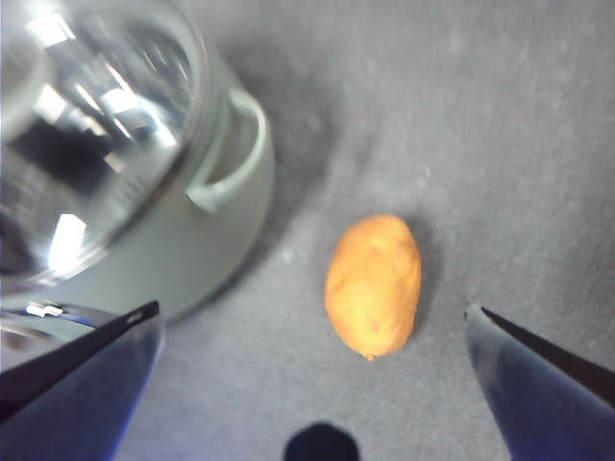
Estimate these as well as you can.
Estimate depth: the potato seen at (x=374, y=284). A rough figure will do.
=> Roughly 27 centimeters
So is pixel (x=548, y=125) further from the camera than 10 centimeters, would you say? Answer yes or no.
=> Yes
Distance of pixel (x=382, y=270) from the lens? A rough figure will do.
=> Roughly 27 centimeters
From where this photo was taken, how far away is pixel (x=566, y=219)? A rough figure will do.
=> Roughly 30 centimeters
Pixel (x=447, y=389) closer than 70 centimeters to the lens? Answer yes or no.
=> Yes
